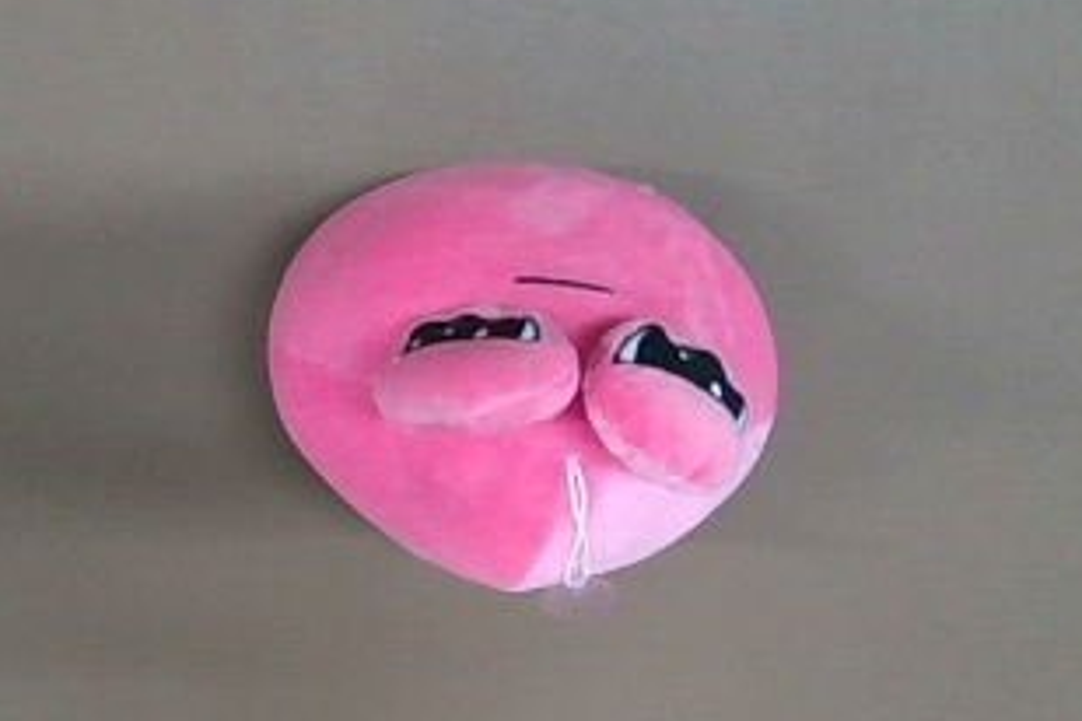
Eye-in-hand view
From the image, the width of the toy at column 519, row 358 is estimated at 0.17 m.
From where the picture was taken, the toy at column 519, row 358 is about 0.40 m away.
